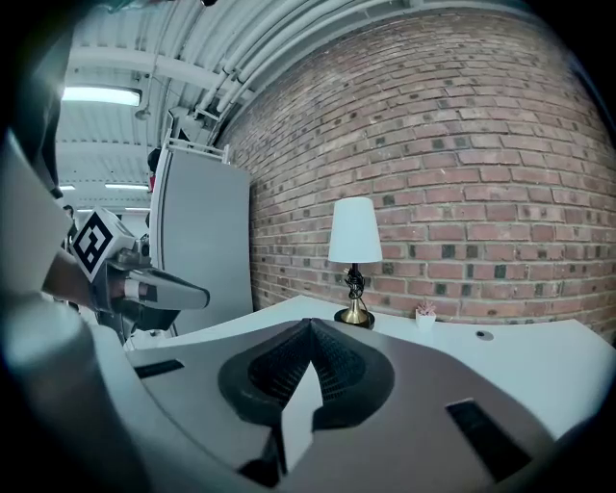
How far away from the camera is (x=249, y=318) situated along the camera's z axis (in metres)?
0.472

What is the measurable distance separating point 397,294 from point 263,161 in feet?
3.572

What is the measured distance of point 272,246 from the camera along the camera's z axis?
0.849 meters

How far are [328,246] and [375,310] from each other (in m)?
0.312

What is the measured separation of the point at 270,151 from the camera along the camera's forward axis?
2.796ft

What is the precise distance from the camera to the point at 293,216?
28.90 inches

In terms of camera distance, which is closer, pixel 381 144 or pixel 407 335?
pixel 407 335

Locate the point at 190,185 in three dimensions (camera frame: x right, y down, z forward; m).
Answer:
(-0.628, -0.321, 0.602)

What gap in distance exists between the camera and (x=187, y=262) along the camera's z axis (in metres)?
0.609

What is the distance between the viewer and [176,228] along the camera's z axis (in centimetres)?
56.6

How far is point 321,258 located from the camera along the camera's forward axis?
63.2 centimetres

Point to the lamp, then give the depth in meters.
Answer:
[354, 258], 0.356 meters

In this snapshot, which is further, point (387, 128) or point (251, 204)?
point (251, 204)

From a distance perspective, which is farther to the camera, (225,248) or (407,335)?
(225,248)

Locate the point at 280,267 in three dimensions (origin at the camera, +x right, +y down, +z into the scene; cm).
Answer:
(-16.7, 11.7, 80.9)

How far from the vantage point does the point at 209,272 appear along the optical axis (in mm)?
699

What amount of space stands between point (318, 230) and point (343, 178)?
0.802 feet

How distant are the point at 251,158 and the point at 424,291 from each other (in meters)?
1.341
